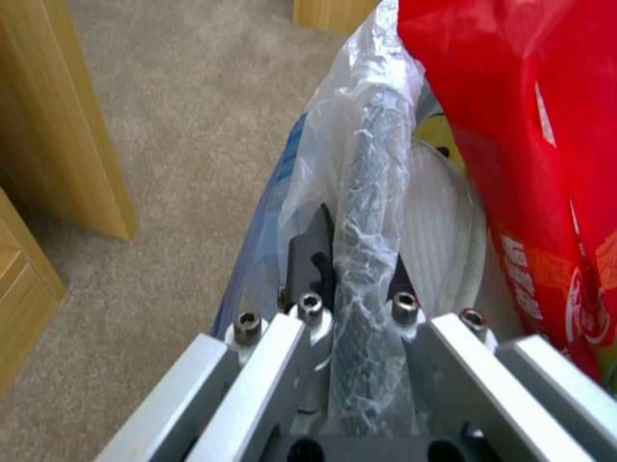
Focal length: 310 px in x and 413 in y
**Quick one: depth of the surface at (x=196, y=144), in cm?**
About 62.3 cm from the camera.

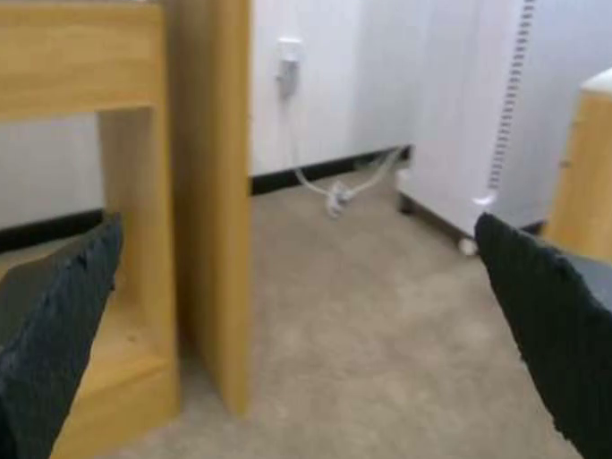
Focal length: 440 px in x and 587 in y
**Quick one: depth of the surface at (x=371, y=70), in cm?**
About 165.7 cm from the camera.

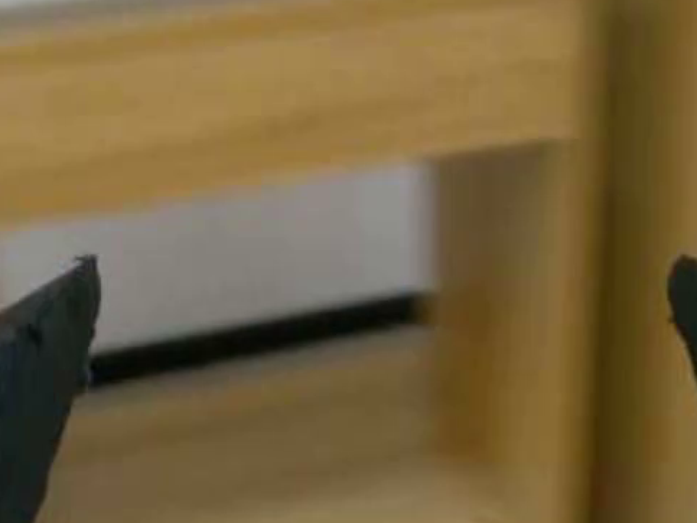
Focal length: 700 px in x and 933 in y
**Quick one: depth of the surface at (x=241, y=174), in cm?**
About 48.9 cm from the camera.

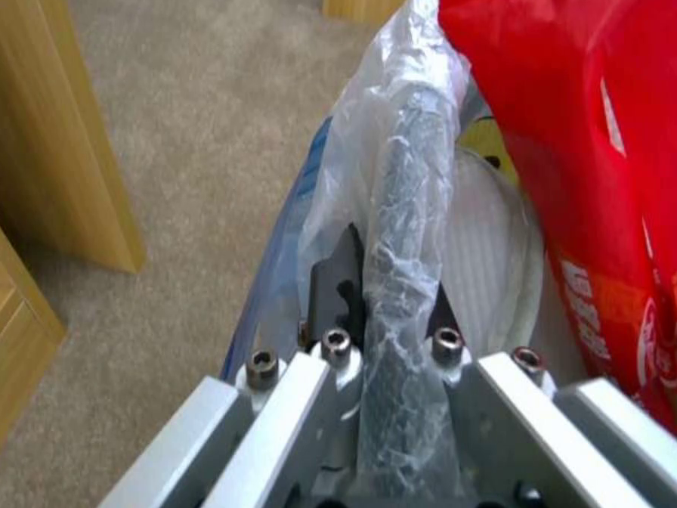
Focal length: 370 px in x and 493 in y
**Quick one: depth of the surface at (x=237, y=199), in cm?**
About 59.1 cm from the camera.

